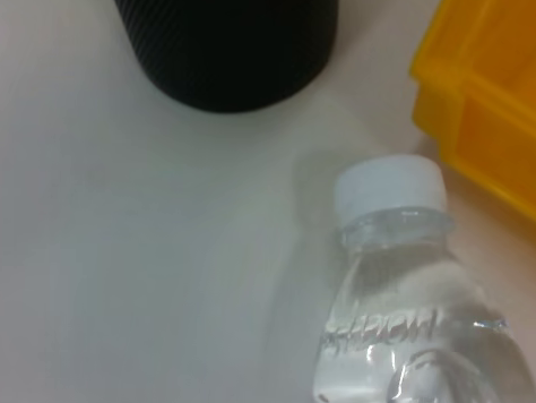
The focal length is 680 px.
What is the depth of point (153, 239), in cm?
23.2
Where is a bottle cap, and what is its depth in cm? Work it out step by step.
Location: (389, 182)
Opposite edges: (334, 197), (443, 179)
Size in pixels = √((443 − 334)² + (197 − 179)²) = 110 px
Real size ≈ 3.1 cm
Depth = focal length × real size ÷ size in pixels = 680 × 3.1 ÷ 110 = 19.2 cm
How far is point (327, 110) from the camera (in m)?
0.247
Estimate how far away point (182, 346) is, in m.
0.217
